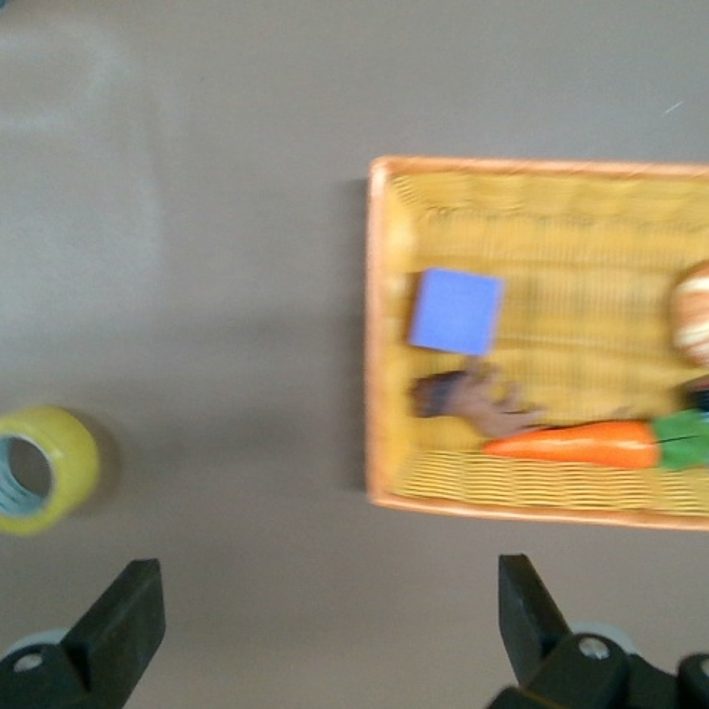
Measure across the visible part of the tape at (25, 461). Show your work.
Real span ~ 10.3 cm
Opposite edges: (12, 412), (43, 529)
Span in the image = sqrt((43 - 12)**2 + (529 - 412)**2) = 121 px
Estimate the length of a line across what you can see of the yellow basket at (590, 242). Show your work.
Real span ~ 28.4 cm
Opposite edges: (599, 522), (610, 165)
Span in the image = sqrt((610 - 599)**2 + (522 - 165)**2) = 357 px
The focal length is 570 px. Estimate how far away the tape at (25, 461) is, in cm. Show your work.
Distance = focal length * real span / span in the image = 570 * 10.3 / 121 = 48.5 cm
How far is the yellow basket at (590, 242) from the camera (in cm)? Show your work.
Distance = focal length * real span / span in the image = 570 * 28.4 / 357 = 45.3 cm
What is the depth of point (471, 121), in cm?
49.2
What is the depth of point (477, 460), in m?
0.516
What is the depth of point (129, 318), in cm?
53.0
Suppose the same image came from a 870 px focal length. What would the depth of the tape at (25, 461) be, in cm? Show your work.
Distance = focal length * real span / span in the image = 870 * 10.3 / 121 = 74.1 cm
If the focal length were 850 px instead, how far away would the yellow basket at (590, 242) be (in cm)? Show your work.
Distance = focal length * real span / span in the image = 850 * 28.4 / 357 = 67.6 cm
